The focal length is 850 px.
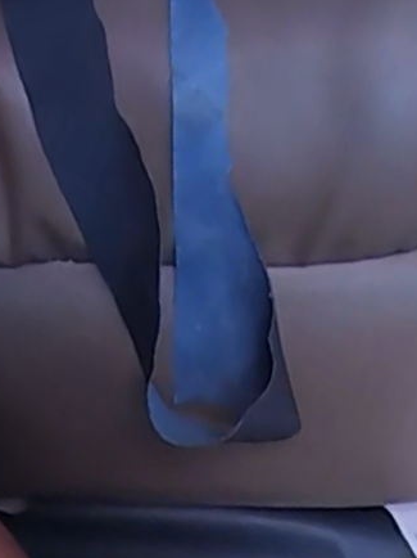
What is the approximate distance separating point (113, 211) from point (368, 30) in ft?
0.548

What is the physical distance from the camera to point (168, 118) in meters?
0.433

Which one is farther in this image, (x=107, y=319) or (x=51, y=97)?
(x=107, y=319)

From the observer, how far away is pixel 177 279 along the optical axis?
48.0cm

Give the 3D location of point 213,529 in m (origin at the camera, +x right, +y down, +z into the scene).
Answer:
(0.004, 0.186, 0.640)

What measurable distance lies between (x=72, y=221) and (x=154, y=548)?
291 millimetres

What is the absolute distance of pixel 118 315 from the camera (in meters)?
0.505

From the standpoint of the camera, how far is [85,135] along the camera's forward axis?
46.1 cm

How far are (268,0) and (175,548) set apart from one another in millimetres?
398

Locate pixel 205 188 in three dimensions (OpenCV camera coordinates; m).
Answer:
(-0.001, -0.048, 0.446)

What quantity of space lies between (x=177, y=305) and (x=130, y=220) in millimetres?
57

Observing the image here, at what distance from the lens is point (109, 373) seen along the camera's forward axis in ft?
1.836

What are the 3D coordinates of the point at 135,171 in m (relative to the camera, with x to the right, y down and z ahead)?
(-0.039, -0.057, 0.452)

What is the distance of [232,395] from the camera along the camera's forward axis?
1.664 feet

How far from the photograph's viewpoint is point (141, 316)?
0.497 m

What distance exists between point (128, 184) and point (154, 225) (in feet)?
0.085

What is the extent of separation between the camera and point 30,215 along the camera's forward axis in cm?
48.1

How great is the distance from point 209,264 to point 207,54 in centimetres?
11.2

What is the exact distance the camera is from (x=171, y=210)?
454 millimetres

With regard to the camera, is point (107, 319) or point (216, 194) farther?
point (107, 319)
